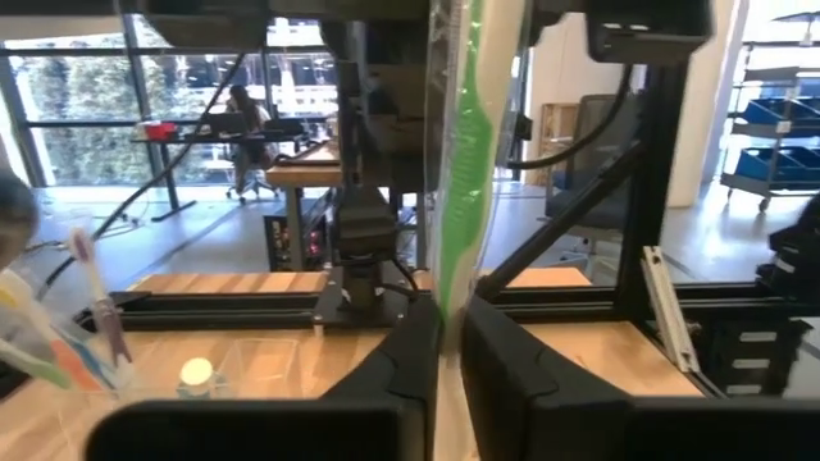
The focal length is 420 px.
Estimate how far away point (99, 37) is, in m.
4.056
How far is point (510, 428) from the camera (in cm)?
6.6
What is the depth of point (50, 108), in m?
4.228
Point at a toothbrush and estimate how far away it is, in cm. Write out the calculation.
Pixel: (81, 245)
Edge pixels: (76, 229), (129, 382)
Span in the image = sqrt((129 - 76)**2 + (382 - 229)**2) = 162 px
Actual span ~ 13.3 cm
Distance = focal length * actual span / span in the image = 420 * 13.3 / 162 = 34.5 cm
